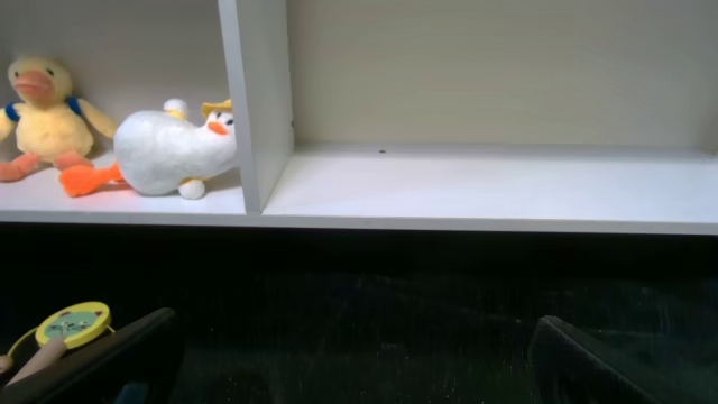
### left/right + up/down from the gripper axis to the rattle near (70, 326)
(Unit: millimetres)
left 237 mm and down 153 mm

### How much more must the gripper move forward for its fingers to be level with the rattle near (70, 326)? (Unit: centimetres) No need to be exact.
14 cm

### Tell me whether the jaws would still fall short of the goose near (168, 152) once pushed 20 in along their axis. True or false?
false

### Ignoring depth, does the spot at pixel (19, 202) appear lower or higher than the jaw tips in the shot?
higher

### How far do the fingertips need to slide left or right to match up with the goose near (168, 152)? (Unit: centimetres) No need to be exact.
left 17 cm

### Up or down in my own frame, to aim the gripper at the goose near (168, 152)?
down

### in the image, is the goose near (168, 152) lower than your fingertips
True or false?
false

